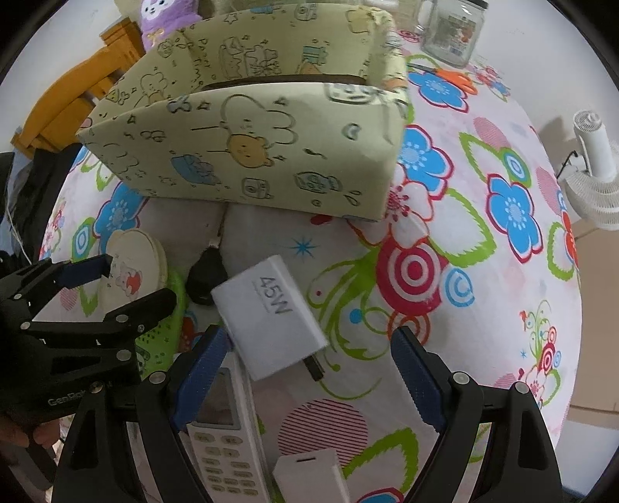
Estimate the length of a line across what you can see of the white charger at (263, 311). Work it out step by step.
Physical span ≈ 5.5 cm
Edges: (242, 272), (292, 364)
Span in pixels = √((292 − 242)² + (364 − 272)²) = 105 px
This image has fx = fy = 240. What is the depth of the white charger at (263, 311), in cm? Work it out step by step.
Depth = focal length × physical span / span in pixels = 240 × 5.5 / 105 = 12.6 cm
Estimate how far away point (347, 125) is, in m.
0.07
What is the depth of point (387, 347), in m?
0.14
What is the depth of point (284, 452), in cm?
12.2
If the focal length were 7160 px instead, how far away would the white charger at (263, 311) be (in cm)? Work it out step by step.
Depth = focal length × physical span / span in pixels = 7160 × 5.5 / 105 = 375.0 cm
